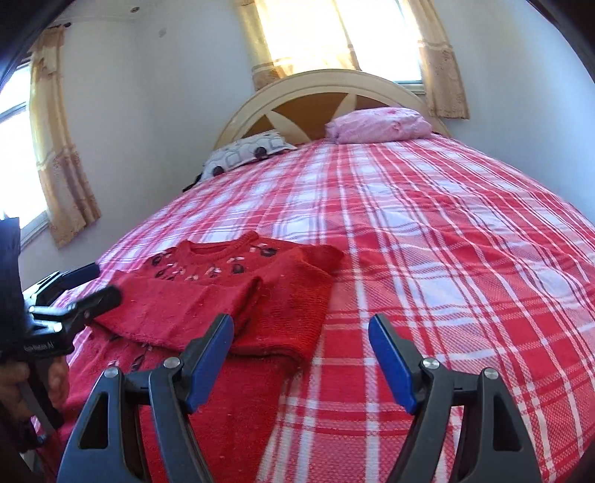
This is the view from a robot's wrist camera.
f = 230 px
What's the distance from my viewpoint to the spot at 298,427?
About 11.9 centimetres from the camera.

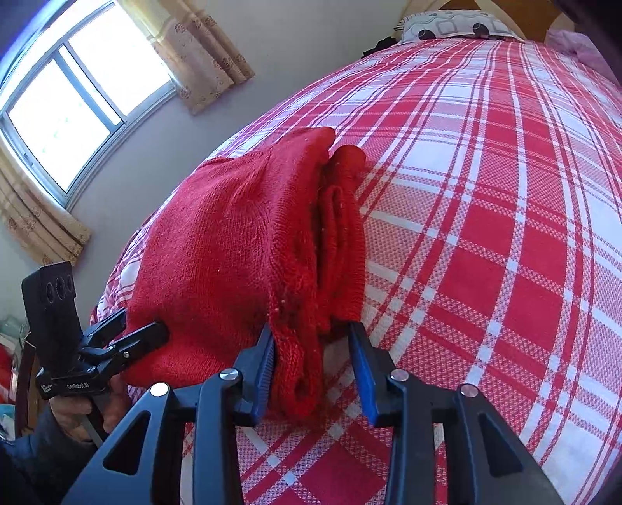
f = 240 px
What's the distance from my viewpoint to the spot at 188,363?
About 12.7 centimetres from the camera.

